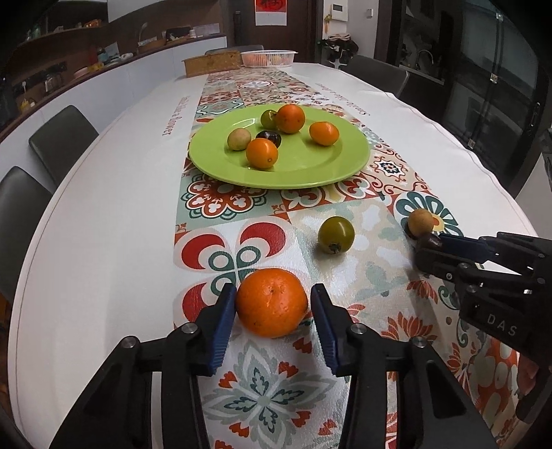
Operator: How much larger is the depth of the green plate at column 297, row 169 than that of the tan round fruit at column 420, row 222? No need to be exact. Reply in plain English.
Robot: Compared with the tan round fruit at column 420, row 222, the green plate at column 297, row 169 is farther from the lens by 6 cm.
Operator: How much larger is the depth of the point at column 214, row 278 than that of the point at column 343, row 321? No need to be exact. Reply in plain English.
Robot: Compared with the point at column 343, row 321, the point at column 214, row 278 is farther from the lens by 6 cm.
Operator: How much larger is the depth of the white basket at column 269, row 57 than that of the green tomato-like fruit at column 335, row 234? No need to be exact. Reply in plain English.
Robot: Compared with the green tomato-like fruit at column 335, row 234, the white basket at column 269, row 57 is farther from the lens by 56 cm.
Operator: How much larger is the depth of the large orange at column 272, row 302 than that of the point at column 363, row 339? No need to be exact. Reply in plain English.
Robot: Compared with the point at column 363, row 339, the large orange at column 272, row 302 is farther from the lens by 3 cm.
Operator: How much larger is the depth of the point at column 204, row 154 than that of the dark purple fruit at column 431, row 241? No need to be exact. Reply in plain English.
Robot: Compared with the dark purple fruit at column 431, row 241, the point at column 204, row 154 is farther from the lens by 8 cm.
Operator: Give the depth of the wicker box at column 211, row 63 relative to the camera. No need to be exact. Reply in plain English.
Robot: From where the picture was taken, the wicker box at column 211, row 63 is about 68 cm away.
